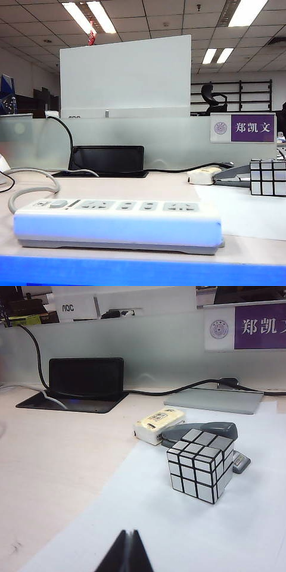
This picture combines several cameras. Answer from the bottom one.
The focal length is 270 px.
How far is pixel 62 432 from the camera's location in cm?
52.8

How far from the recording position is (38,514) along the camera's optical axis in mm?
340

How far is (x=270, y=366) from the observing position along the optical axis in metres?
0.538

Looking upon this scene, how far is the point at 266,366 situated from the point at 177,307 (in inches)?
11.19

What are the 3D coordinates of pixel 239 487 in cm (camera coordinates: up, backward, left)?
(-7.1, -32.6, -11.7)

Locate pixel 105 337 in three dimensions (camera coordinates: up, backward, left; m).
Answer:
(0.223, -0.661, 0.091)

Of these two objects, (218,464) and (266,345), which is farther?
(266,345)

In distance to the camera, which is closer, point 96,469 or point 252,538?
point 252,538

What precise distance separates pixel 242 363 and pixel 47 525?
1.532 feet

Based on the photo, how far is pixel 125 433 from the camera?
0.488 m

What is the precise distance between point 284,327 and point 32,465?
0.502 metres

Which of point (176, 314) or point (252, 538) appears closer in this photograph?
point (252, 538)

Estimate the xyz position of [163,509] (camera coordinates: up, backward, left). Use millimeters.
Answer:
(-94, -314, -24)

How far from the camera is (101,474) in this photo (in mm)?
392

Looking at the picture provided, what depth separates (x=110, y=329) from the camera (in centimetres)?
64.6

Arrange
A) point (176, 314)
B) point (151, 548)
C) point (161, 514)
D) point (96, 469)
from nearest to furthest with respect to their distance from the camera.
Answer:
point (151, 548) < point (161, 514) < point (96, 469) < point (176, 314)

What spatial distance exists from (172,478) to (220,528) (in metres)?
0.081

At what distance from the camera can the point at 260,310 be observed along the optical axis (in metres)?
0.487

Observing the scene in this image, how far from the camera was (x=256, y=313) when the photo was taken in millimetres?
493

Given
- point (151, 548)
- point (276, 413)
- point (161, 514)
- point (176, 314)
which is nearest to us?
point (151, 548)

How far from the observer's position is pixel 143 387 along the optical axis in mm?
681

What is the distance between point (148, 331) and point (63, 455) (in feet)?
1.105

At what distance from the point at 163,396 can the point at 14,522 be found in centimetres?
38.9
